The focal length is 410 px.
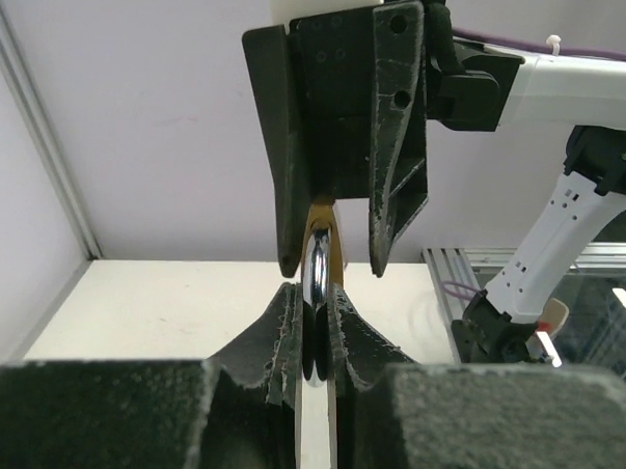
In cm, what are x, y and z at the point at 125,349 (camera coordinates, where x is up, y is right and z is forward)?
(-19.1, -31.3, 67.2)

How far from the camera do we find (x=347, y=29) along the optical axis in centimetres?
19.5

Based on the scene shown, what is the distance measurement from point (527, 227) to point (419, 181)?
28.98 inches

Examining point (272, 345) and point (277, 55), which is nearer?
point (272, 345)

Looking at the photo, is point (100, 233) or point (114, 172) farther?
point (100, 233)

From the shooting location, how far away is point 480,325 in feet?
1.812

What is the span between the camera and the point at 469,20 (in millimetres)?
617

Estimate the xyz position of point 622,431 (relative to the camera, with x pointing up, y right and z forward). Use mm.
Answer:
(-15, 23, 30)

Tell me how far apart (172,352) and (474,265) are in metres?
0.604

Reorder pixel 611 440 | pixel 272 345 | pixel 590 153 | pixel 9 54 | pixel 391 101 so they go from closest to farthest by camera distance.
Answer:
pixel 611 440
pixel 272 345
pixel 391 101
pixel 590 153
pixel 9 54

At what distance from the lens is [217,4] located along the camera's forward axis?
619mm

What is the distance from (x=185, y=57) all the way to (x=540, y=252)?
0.601 metres

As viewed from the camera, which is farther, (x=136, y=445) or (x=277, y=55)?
(x=277, y=55)

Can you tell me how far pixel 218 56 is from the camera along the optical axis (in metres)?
0.663

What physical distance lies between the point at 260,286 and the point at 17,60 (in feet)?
1.817

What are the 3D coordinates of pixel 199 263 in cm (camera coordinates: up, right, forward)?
(-6.0, -23.7, 85.3)

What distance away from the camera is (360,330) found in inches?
3.77

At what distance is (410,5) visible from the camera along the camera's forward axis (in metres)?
0.176

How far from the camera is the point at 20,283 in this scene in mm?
698

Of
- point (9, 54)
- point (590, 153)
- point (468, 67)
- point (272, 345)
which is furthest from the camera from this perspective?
point (9, 54)

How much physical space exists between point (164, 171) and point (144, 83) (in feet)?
0.543

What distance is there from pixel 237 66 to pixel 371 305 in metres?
0.472

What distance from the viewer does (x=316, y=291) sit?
0.133 meters
